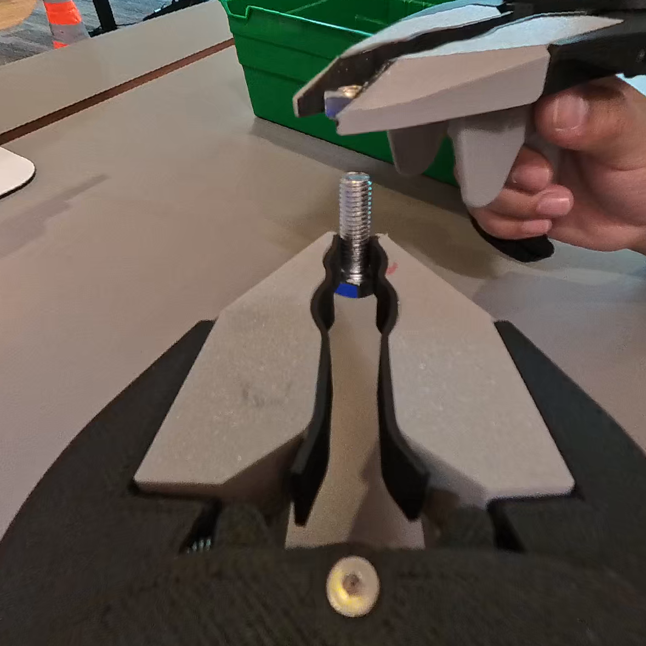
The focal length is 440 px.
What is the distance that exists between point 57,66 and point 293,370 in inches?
24.28

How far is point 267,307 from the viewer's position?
10.0 centimetres

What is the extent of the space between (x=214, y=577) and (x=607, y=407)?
0.226 metres

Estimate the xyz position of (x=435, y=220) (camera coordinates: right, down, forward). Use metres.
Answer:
(0.086, -0.079, 0.317)

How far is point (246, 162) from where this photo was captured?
0.374m

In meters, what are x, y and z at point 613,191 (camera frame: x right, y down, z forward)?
(0.133, -0.061, 0.185)

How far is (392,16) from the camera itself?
1.509 ft

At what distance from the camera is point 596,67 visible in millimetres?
124

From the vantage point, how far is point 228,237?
1.018ft

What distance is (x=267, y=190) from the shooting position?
346mm

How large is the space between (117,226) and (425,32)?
0.256 meters

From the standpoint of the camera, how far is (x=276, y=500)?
7.5 cm

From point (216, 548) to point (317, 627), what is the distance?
0.018m

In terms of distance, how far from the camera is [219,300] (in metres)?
0.273

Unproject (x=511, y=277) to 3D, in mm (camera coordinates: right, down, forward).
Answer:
(125, -32, 278)

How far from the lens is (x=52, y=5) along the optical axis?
4.893 ft

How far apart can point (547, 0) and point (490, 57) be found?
0.073 m
